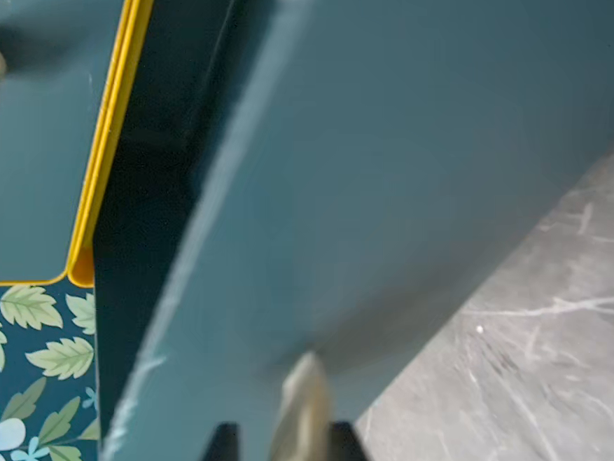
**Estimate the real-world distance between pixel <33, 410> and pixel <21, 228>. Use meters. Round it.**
0.47 m

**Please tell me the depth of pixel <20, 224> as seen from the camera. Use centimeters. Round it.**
16 cm

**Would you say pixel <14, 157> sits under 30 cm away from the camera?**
yes

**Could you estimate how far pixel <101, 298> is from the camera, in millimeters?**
185 mm

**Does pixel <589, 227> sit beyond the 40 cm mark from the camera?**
no

